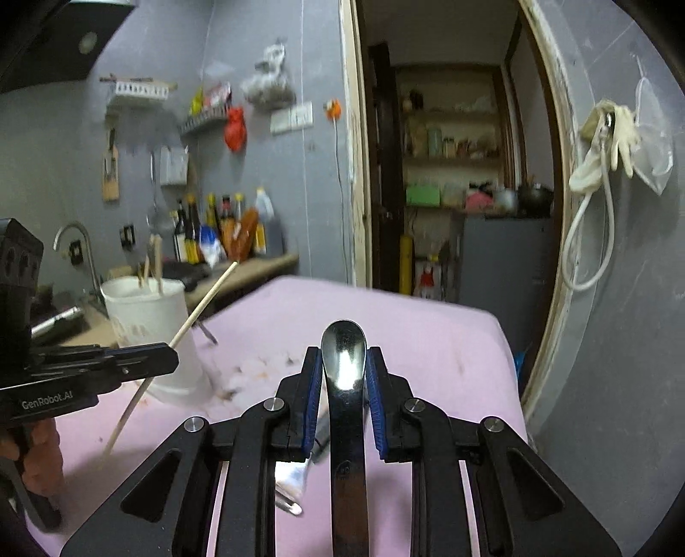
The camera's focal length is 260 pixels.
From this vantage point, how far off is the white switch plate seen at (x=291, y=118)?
Roughly 0.778 metres
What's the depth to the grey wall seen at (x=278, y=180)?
Roughly 0.881 metres
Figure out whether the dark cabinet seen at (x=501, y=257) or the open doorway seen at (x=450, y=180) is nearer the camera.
The dark cabinet
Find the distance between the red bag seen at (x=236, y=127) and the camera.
Roughly 0.811 metres
